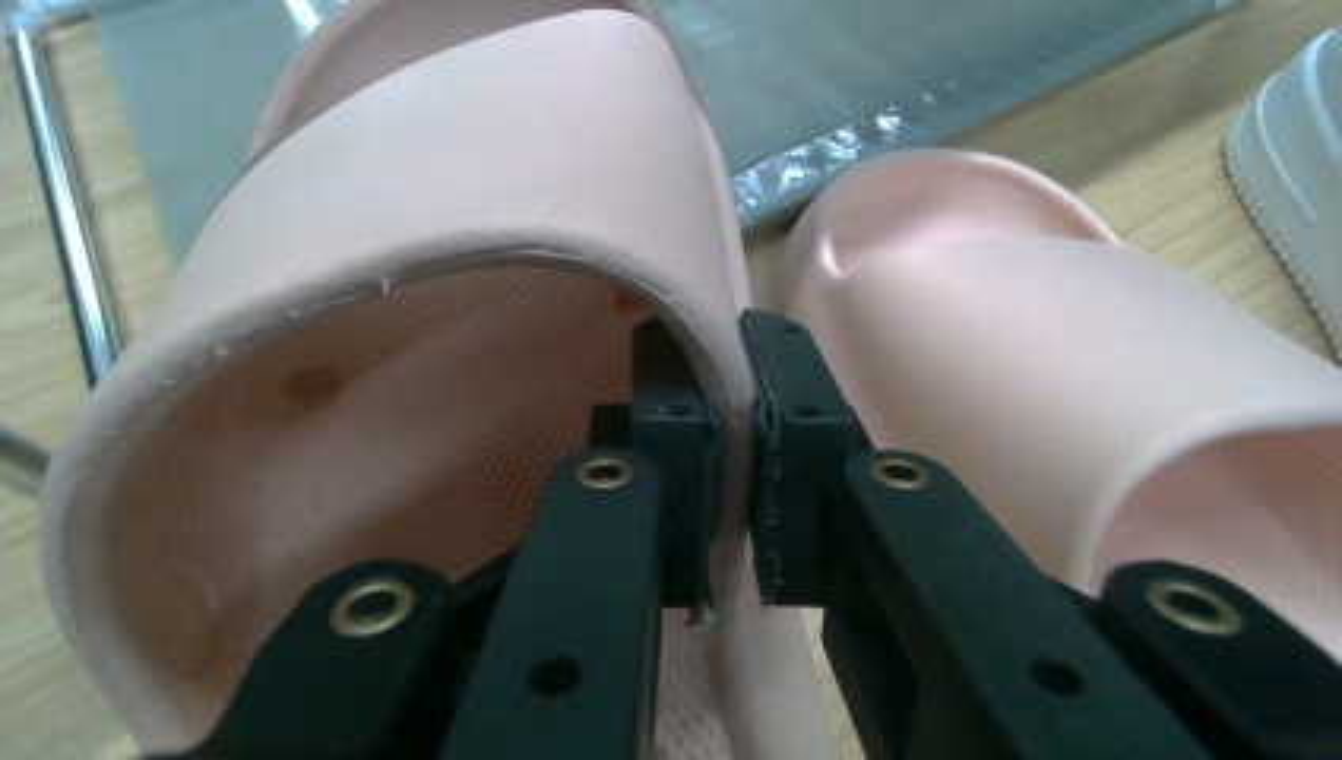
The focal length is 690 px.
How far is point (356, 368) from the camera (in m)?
0.140
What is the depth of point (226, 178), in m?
0.243
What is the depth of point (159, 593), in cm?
9.3
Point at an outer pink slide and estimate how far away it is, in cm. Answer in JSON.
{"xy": [333, 419], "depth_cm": 13.5}
